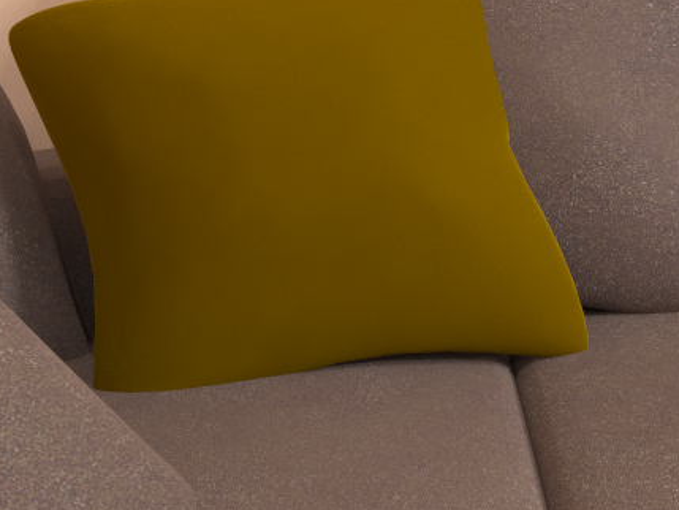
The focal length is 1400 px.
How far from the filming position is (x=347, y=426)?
1384 millimetres

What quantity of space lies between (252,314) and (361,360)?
0.48 feet

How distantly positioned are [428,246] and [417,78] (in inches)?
7.7

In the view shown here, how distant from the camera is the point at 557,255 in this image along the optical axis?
5.18 feet

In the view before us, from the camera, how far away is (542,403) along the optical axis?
1452 mm

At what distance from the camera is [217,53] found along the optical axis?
5.13 ft

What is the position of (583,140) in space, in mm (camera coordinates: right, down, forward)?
(283, -133, 1619)

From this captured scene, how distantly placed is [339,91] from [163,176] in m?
0.22

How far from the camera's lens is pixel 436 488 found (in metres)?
1.25

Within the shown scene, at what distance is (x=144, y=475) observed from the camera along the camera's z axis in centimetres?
120

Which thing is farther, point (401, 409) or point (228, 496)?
point (401, 409)

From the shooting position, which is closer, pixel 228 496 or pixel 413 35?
pixel 228 496

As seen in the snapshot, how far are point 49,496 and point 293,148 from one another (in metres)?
0.55

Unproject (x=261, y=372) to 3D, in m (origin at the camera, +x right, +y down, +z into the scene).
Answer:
(-0.08, 0.13, 1.54)

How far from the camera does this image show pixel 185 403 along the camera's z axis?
148 centimetres

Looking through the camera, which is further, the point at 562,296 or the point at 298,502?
the point at 562,296

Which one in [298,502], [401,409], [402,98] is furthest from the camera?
[402,98]

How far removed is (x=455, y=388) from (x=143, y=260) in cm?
37

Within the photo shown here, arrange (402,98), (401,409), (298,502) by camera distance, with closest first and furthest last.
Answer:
(298,502) → (401,409) → (402,98)

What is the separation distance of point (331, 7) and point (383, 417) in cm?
50

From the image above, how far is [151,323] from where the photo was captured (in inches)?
60.8

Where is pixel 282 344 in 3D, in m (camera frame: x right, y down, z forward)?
(-0.06, 0.10, 1.52)

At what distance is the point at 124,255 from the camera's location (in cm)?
158
